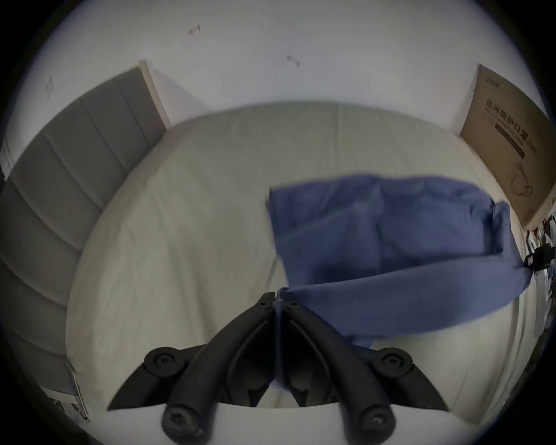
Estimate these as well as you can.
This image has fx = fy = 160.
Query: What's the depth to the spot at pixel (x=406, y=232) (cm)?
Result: 17.6 cm.
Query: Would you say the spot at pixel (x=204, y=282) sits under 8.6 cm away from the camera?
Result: No.
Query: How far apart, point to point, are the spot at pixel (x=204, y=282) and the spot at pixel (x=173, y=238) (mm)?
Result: 90 mm.
